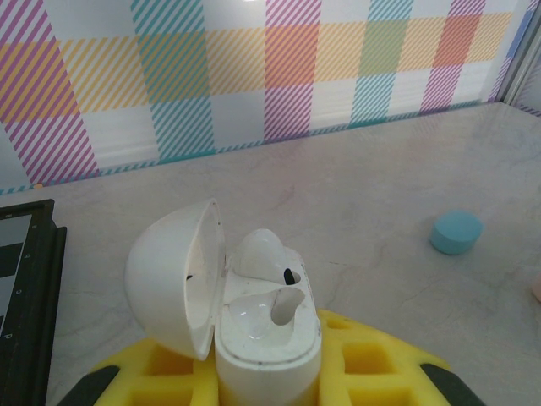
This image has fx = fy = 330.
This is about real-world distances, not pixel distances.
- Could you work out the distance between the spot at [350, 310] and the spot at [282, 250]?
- 24.4 centimeters.
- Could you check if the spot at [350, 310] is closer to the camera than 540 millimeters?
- Yes.
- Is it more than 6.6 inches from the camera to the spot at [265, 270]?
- No.
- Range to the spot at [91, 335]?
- 27.4 centimeters.
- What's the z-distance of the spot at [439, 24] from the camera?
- 58.4 centimeters.
